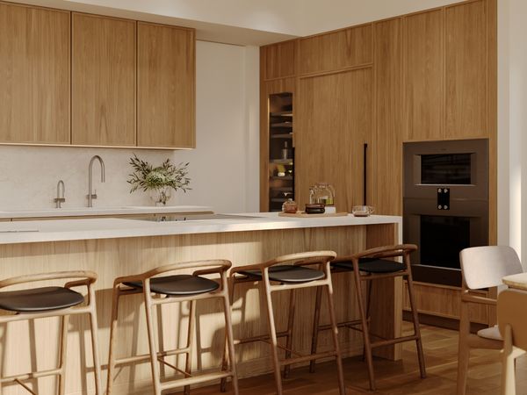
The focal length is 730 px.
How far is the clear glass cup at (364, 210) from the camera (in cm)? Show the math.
Edges: (352, 211), (373, 211)
True size ≈ 14.2 cm
Apparent size = 373 - 352 = 21 px
Depth = focal length · true size / apparent size = 730 · 14.2 / 21 = 493.6 cm
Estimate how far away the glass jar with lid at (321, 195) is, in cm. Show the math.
Edges: (309, 194), (334, 194)
True size ≈ 17.4 cm
Apparent size = 334 - 309 = 25 px
Depth = focal length · true size / apparent size = 730 · 17.4 / 25 = 508.1 cm
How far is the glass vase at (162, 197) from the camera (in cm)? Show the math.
Edges: (149, 193), (173, 193)
True size ≈ 23.3 cm
Apparent size = 173 - 149 = 24 px
Depth = focal length · true size / apparent size = 730 · 23.3 / 24 = 708.7 cm
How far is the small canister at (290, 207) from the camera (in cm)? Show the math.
Edges: (281, 206), (297, 206)
True size ≈ 10.3 cm
Apparent size = 297 - 281 = 16 px
Depth = focal length · true size / apparent size = 730 · 10.3 / 16 = 469.9 cm
